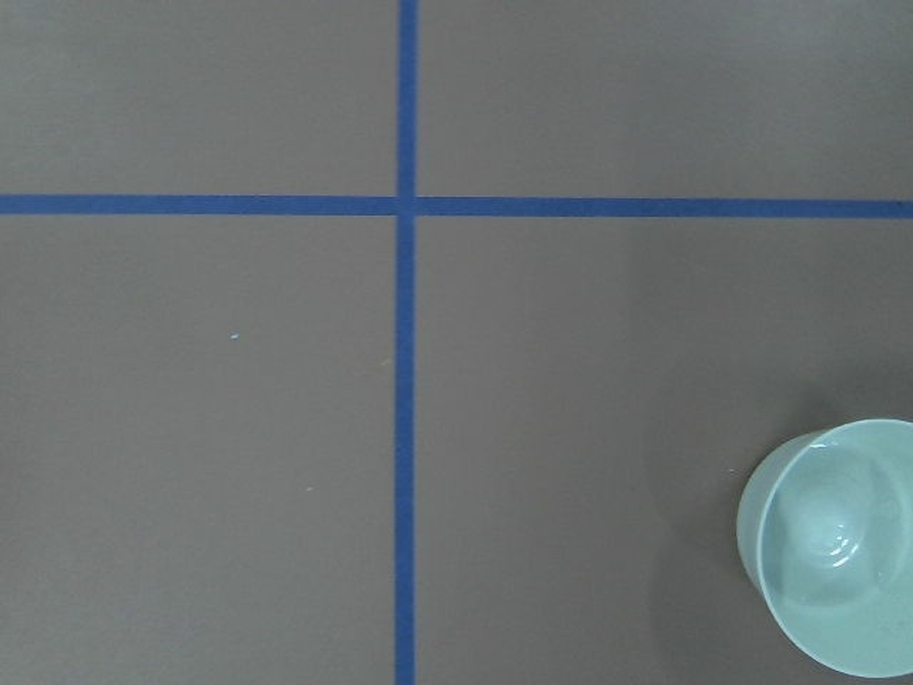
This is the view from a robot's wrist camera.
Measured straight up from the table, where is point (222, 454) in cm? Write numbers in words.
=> Zero centimetres
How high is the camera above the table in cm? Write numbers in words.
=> Thirty-five centimetres
